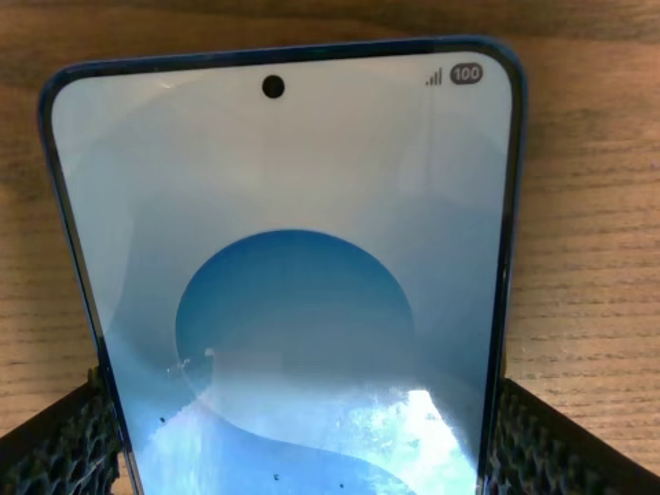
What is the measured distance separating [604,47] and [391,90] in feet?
0.12

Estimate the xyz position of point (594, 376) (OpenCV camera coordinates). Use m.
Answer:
(0.056, 0.027, 0.097)

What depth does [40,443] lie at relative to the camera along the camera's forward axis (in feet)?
0.21

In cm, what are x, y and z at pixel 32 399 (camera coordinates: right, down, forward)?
(-6.6, 3.4, 9.4)

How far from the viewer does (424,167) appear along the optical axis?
7.3 cm

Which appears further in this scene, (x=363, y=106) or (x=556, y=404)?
(x=556, y=404)

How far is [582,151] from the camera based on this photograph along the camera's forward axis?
8.1 centimetres

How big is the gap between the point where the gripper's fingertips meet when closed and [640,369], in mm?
72

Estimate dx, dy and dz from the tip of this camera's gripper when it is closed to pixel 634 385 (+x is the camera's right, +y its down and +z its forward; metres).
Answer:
(0.071, -0.004, 0.004)

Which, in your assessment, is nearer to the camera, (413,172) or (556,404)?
(413,172)

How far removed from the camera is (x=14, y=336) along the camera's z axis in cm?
8.9

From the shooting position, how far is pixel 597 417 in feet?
0.33

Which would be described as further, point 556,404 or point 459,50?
point 556,404

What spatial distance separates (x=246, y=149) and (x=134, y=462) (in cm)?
7.0

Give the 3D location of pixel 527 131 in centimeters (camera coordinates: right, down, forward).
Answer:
(3.4, -2.0, 7.9)

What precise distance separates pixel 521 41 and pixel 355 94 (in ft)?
0.10

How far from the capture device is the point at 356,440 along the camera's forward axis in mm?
89

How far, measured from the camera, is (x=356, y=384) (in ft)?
0.28

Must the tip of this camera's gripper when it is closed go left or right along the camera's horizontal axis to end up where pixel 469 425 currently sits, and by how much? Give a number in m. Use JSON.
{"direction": "right", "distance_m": 0.033}

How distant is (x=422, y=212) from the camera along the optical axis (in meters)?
0.07

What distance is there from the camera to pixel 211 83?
6.8 centimetres

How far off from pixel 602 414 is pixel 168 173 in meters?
0.10

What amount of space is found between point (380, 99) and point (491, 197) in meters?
0.03

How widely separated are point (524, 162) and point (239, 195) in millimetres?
51
